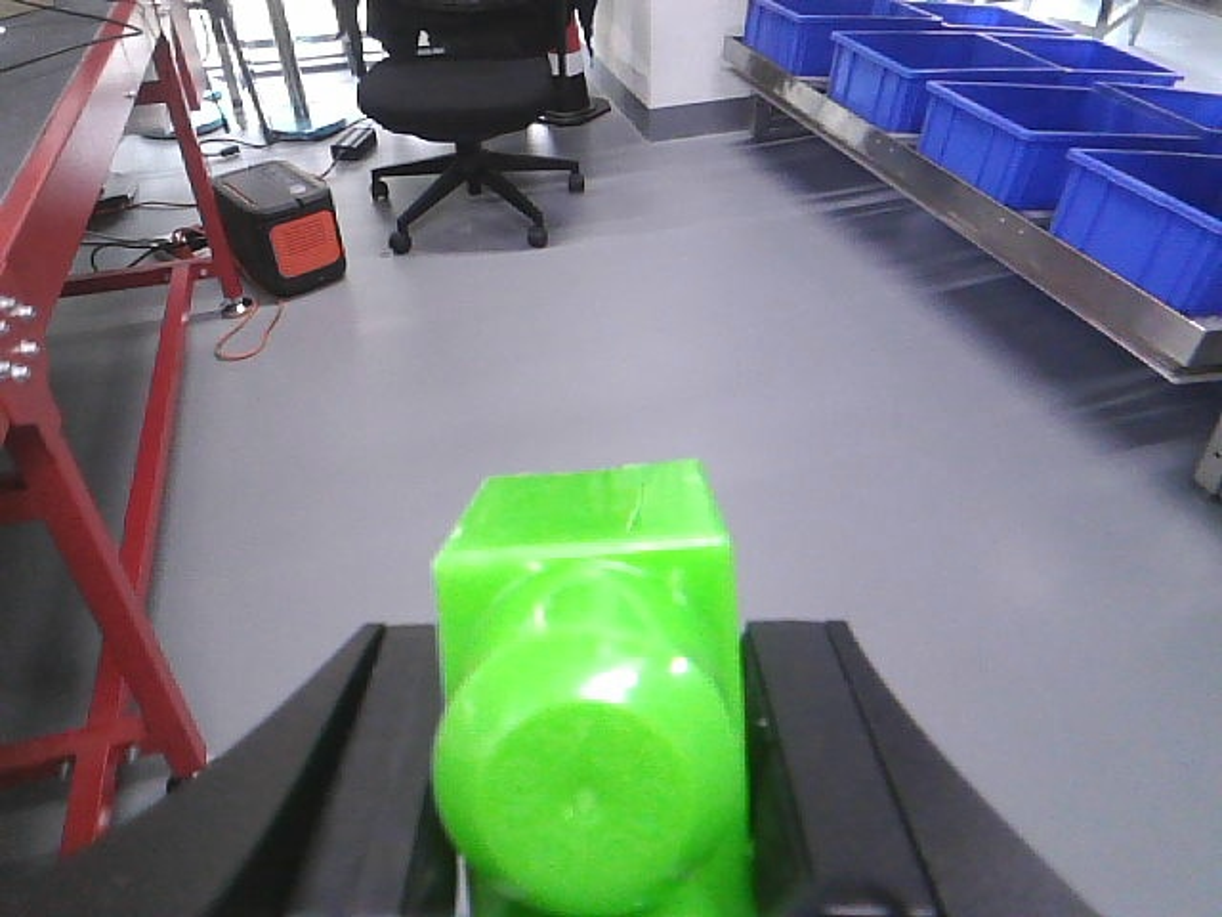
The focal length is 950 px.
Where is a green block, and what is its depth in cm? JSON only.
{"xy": [592, 749], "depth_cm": 8.1}
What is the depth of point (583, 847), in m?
0.083
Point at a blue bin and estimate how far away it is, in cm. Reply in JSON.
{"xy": [1142, 211], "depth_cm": 156.5}
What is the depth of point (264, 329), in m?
2.268
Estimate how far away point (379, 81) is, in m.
2.422
